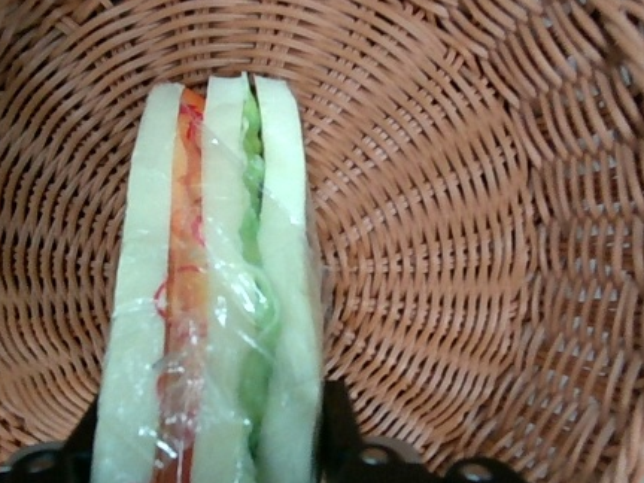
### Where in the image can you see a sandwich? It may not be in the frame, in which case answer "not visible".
(210, 327)

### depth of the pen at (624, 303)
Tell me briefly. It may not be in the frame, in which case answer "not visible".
not visible

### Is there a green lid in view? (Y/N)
N.

